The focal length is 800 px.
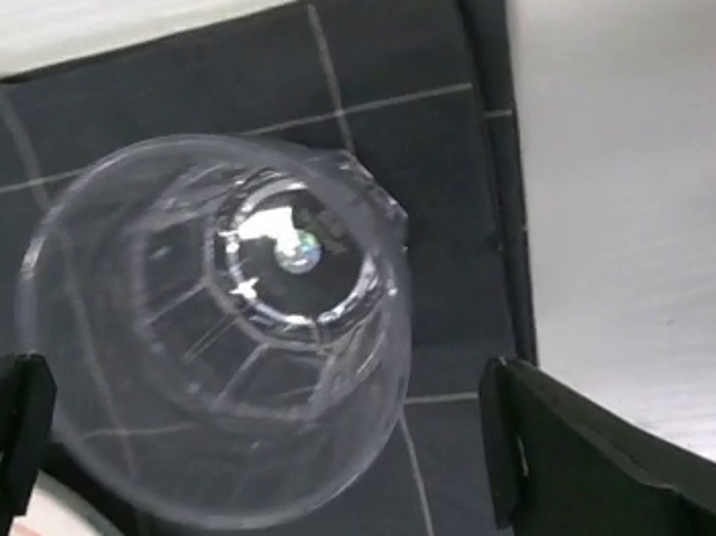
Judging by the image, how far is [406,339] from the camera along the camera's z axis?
23.9 cm

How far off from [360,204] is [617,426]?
13.1cm

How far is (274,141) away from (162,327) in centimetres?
6.6

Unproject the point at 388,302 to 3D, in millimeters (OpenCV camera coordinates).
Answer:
(9, 10, 236)

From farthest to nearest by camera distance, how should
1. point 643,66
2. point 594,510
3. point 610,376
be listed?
point 610,376
point 643,66
point 594,510

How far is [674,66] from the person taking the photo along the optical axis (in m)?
0.217

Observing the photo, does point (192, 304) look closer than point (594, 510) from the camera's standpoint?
No

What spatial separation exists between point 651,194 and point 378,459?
0.369 feet

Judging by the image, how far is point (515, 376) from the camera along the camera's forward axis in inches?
5.54

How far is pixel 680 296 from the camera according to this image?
23.1 cm

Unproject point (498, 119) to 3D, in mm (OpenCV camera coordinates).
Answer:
(38, -41, 225)

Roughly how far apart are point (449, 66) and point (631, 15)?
0.048 metres

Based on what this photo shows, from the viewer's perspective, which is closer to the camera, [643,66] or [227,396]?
[643,66]

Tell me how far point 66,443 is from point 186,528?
5.1 cm

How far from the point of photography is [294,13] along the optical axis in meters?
0.222

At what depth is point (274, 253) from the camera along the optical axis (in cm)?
23.8

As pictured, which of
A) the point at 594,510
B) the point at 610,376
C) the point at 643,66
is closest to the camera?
the point at 594,510

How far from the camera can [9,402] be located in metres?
0.132

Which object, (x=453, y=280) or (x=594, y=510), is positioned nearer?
(x=594, y=510)

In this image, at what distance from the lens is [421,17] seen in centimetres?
21.8

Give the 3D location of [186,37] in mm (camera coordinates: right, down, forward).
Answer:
(-50, -67, 229)

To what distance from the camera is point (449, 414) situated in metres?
0.245

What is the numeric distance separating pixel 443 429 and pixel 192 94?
12.5 centimetres
